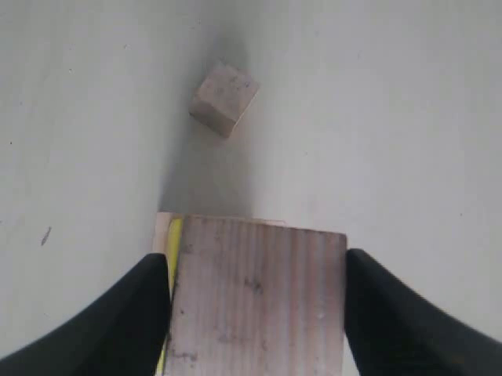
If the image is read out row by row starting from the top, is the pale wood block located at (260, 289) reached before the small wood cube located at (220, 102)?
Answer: no
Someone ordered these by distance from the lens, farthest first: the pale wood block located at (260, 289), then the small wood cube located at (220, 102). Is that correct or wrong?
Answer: wrong
